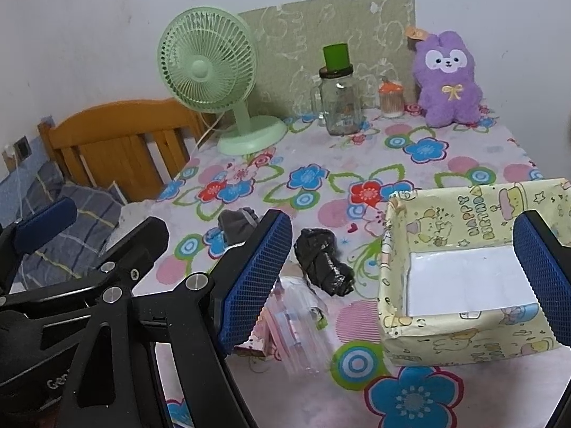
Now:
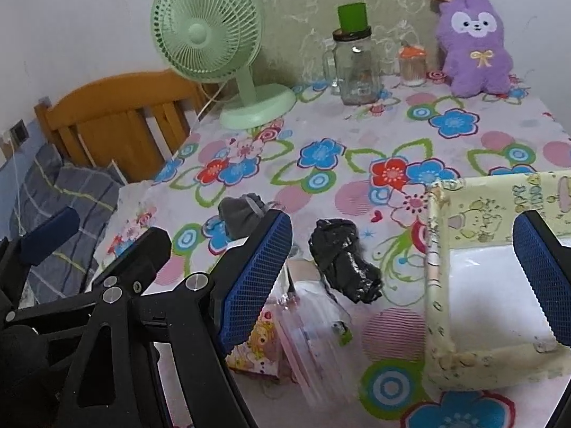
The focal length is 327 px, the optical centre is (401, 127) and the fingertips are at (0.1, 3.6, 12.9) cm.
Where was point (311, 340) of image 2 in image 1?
[292, 320]
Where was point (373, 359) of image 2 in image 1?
[343, 341]
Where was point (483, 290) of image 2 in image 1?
[439, 287]
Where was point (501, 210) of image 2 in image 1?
[450, 217]
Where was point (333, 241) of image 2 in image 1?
[313, 244]
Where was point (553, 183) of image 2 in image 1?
[494, 194]
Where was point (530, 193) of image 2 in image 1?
[474, 203]
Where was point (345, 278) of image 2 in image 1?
[322, 275]
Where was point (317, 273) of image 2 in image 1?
[300, 272]
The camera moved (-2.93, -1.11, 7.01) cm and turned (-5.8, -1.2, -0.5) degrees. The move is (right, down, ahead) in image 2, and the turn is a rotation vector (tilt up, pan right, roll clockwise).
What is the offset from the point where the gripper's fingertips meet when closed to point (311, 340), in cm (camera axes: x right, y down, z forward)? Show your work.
Same point in image 1: (292, 320)
Lens distortion: noticeable, but triangulation still works here
Corrected for the turn = (292, 320) rotated by (5.8, 1.2, 0.5) degrees = (303, 276)
Shift in y = 276 - 340 = -64 px
Pixels from centre = 276 - 127 = 149 px
Depth = (focal length * move down - pixels from centre * move ahead) / shift = (327 * (-1.11) - 149 * 7.01) / (-64) = (-362.97 - 1044.49) / (-64) = -1407.46 / (-64) = 22.0 cm
Right of the camera ~ -7.4 cm
Down from the camera ~ 17.5 cm
Offset = (right, down, depth) - fingertips = (-7.4, 17.5, 22.0) - (0.1, 3.6, 12.9) = (-7.5, 13.9, 9.1) cm
Between the fingers? no
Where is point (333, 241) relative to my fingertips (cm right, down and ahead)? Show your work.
Same point in image 1: (313, 244)
Lens distortion: too large to triangulate
Depth ~ 30.0 cm
Right of the camera ~ -6.6 cm
Down from the camera ~ 11.1 cm
Offset = (right, down, depth) - fingertips = (-6.6, 11.1, 30.0) - (0.1, 3.6, 12.9) = (-6.7, 7.5, 17.1) cm
Between the fingers? no
